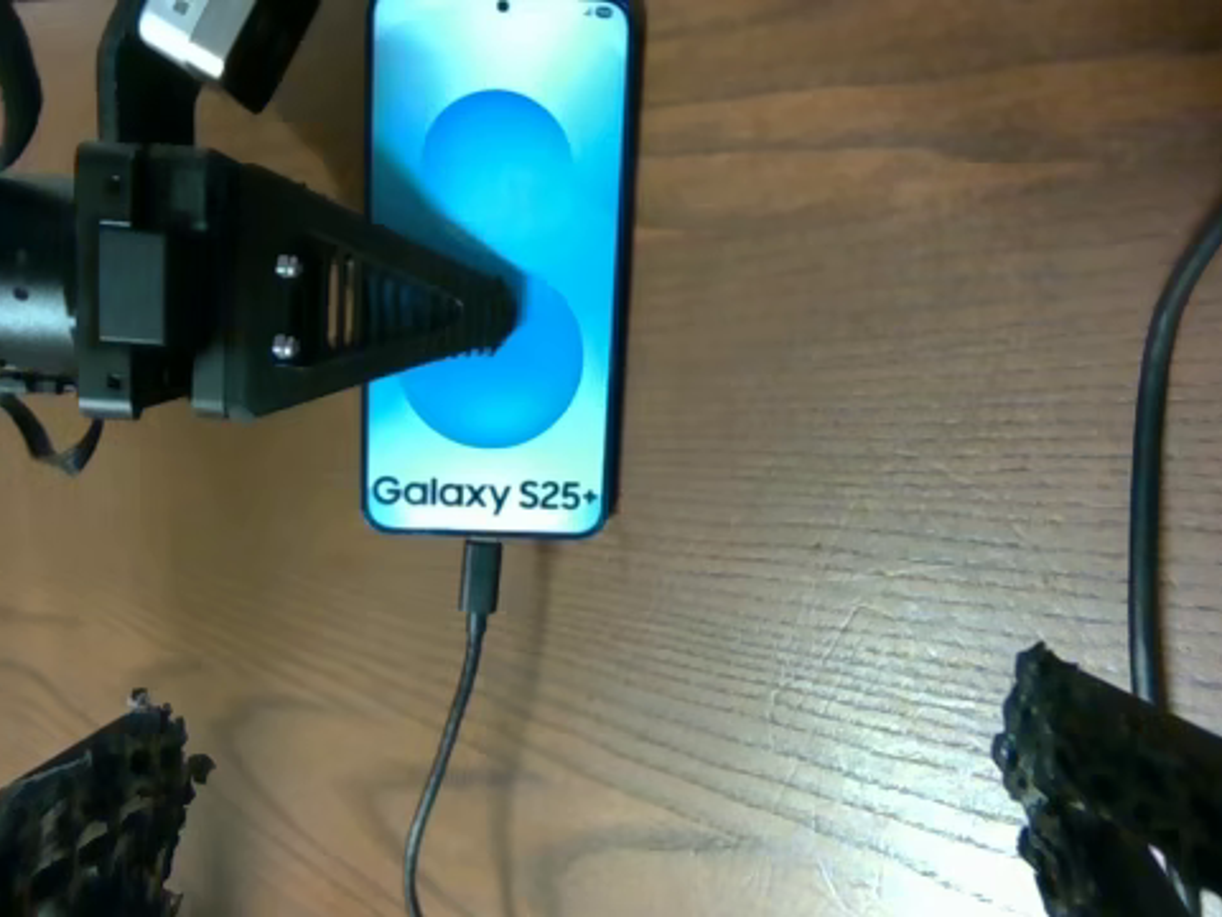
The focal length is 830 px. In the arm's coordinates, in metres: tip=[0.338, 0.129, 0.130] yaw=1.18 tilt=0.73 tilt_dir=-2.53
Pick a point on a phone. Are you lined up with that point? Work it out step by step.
Phone: pixel (502, 75)
Spot straight below the gripper: (902, 569)
Gap right in the picture ≈ -0.111 m
Gap up in the picture ≈ 0.139 m
Picture right, in the arm's axes = (cos(yaw), sin(yaw)) = (cos(1.18), sin(1.18)) = (0.381, 0.925)
Picture up, in the arm's axes = (-sin(yaw), cos(yaw)) = (-0.925, 0.381)
Move = gap right · picture right + gap up · picture up = -0.111 · (0.381, 0.925) + 0.139 · (-0.925, 0.381) = (-0.171, -0.050) m
Target = tip + move = (0.338, 0.129) + (-0.171, -0.050) = (0.167, 0.079) m
Length of the move = √((-0.171)² + (-0.050)²) = 0.178 m
Lined up (within 0.02 m)? 0.178 ≥ 0.02, so no
